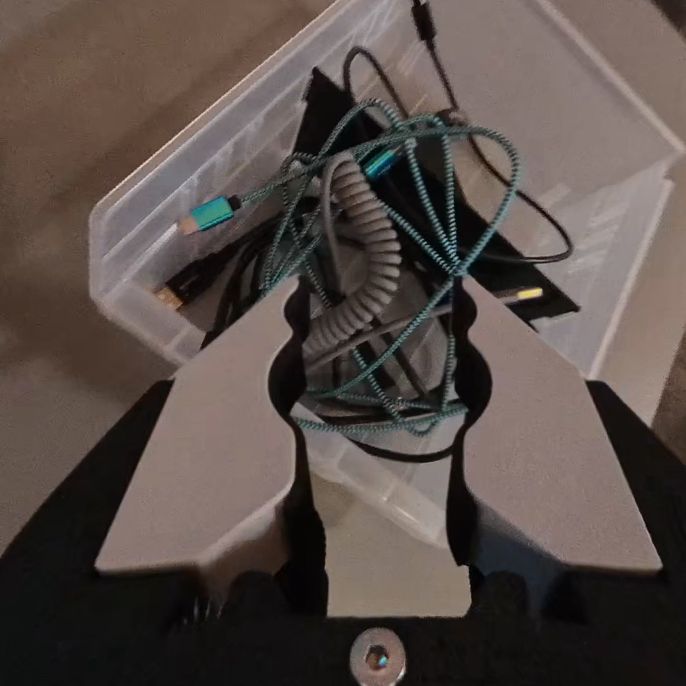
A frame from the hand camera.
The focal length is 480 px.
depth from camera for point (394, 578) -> Approximately 28 centimetres.
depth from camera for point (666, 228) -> Approximately 43 centimetres.
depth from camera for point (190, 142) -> Approximately 19 centimetres.
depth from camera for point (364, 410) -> Approximately 29 centimetres.
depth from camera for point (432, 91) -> Approximately 37 centimetres.
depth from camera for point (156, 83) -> Approximately 30 centimetres.
